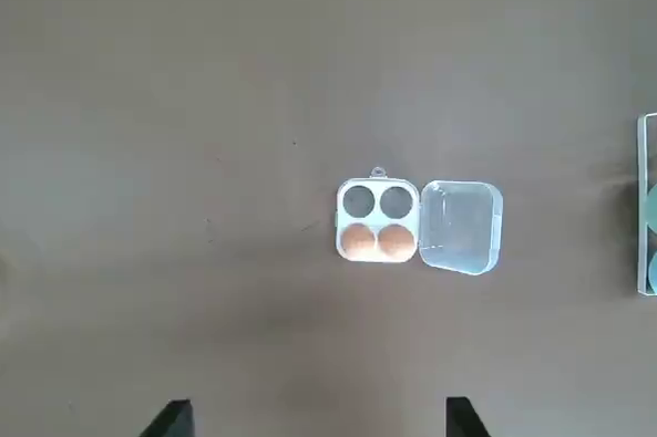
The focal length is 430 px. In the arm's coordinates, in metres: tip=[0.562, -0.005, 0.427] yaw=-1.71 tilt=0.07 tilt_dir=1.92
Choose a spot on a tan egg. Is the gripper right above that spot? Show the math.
Tan egg: pixel (396, 240)
Where the gripper would land: (360, 249)
Offset right in the picture ≈ 0.043 m
Offset up in the picture ≈ 0.010 m
Picture right, in the arm's axes = (cos(yaw), sin(yaw)) = (cos(-1.71), sin(-1.71)) = (-0.139, -0.990)
Picture up, in the arm's axes = (-sin(yaw), cos(yaw)) = (0.990, -0.139)
Move = offset right × picture right + offset up × picture up = 0.043 × (-0.139, -0.990) + 0.010 × (0.990, -0.139) = (0.004, -0.044) m
Goal = tip + move = (0.562, -0.005) + (0.004, -0.044) = (0.566, -0.049) m
Distance to move = √(0.004² + (-0.044)²) = 0.044 m
Lined up (within 0.02 m)? 0.044 ≥ 0.02, so no
